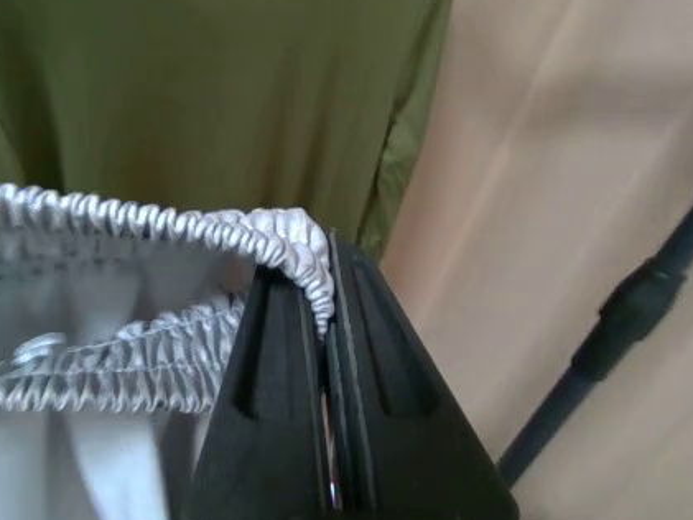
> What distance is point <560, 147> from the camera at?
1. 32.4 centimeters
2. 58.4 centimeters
2.
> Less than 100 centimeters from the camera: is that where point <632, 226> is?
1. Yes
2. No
1.
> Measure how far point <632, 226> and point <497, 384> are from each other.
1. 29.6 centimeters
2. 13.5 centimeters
1.
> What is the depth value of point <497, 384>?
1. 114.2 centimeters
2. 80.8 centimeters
2.
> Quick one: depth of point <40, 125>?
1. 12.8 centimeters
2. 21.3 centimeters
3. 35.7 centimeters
3.
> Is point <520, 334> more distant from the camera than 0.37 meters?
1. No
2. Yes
2.
